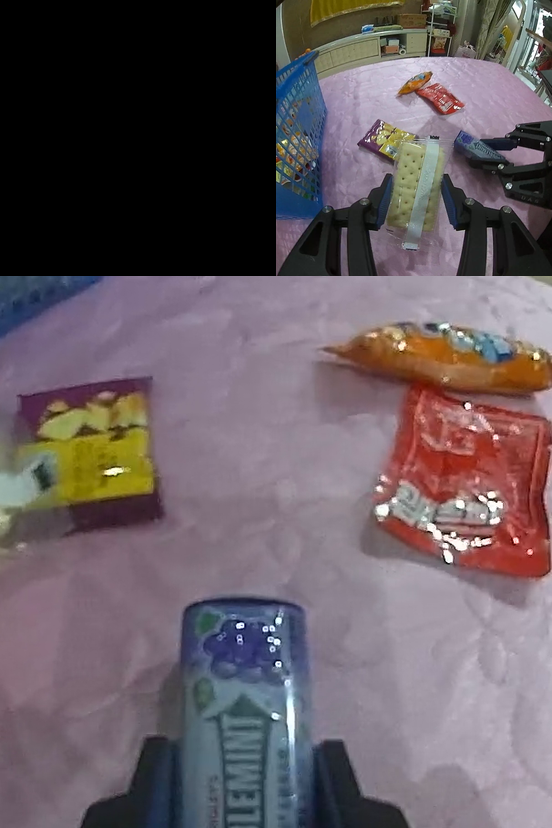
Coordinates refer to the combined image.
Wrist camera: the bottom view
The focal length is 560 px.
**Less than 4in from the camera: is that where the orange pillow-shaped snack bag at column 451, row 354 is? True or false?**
False.

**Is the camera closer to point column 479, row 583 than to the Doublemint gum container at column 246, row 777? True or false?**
False.

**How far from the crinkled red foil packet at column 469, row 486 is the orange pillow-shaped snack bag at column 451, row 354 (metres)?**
Roughly 0.067m.

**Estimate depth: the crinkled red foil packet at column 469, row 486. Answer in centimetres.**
Roughly 17.7cm.

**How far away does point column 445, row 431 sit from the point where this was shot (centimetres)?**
Roughly 19.6cm.

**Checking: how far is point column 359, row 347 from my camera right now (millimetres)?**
Roughly 210mm.

